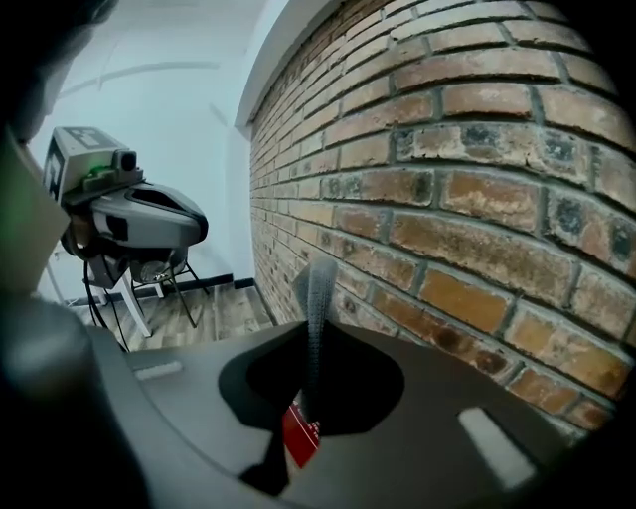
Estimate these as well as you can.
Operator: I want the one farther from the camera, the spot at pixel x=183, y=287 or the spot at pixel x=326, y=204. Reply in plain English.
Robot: When the spot at pixel x=183, y=287 and the spot at pixel x=326, y=204 are compared by camera distance, the farther is the spot at pixel x=183, y=287.
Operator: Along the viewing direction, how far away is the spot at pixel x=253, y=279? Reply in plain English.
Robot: The distance from the camera to the spot at pixel x=253, y=279 is 139.7cm.
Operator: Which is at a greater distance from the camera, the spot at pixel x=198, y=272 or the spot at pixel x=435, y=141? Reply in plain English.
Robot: Looking at the spot at pixel x=198, y=272 and the spot at pixel x=435, y=141, the one further back is the spot at pixel x=198, y=272.
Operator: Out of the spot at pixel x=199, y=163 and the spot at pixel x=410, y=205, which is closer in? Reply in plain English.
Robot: Of the spot at pixel x=410, y=205 and the spot at pixel x=199, y=163, the one nearer the lens is the spot at pixel x=410, y=205.
